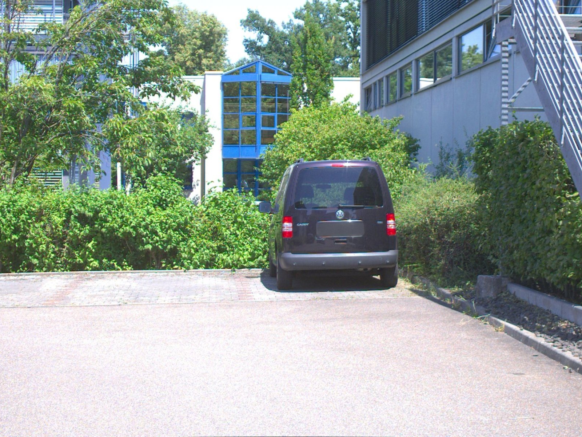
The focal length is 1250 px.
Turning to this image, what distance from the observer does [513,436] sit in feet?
25.8

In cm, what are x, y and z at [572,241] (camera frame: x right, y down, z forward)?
(278, 22, 1231)

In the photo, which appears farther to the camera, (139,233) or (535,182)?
(139,233)

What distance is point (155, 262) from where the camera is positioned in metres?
22.1

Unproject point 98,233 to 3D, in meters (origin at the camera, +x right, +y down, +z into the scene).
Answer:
(-3.31, 0.27, 21.36)

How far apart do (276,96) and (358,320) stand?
182 ft

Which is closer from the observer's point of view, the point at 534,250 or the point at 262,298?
the point at 534,250

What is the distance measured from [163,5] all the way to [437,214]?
28.6ft

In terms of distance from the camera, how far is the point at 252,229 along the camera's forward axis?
2177 cm

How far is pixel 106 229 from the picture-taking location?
2137 cm

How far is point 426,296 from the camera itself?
16.6 m

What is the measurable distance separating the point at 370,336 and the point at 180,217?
29.7ft

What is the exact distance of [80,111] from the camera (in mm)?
23621

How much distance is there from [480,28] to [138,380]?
62.5ft

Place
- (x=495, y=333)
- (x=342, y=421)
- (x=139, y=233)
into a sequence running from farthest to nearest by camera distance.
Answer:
(x=139, y=233), (x=495, y=333), (x=342, y=421)

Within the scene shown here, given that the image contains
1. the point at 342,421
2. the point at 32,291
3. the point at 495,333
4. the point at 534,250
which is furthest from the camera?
the point at 32,291

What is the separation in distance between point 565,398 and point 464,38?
69.6 ft

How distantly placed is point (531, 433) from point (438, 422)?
0.70 m

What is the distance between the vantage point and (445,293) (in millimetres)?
16667

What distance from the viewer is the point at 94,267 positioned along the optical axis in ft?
71.6

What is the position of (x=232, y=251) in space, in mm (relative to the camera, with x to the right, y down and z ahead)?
(-1044, 577, 22075)

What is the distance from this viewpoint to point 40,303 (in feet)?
54.6

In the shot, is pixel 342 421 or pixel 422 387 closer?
pixel 342 421
